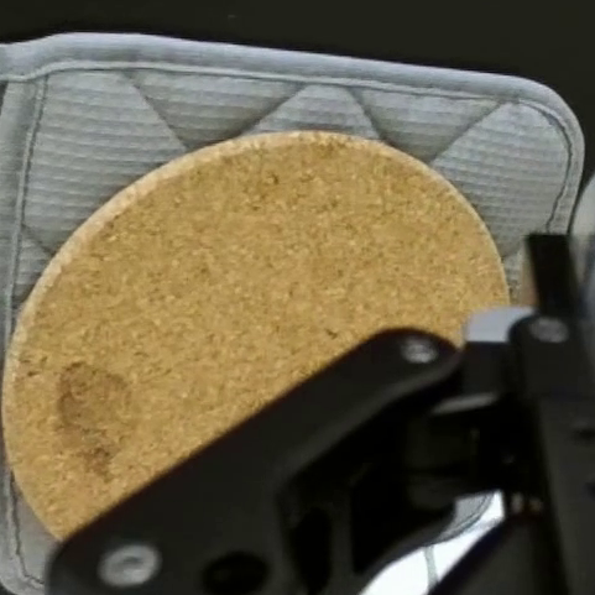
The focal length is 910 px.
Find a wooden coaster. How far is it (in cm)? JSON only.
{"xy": [293, 243], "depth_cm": 30.1}
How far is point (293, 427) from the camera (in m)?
0.104
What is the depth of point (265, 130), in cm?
29.4
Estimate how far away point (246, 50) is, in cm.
28.4
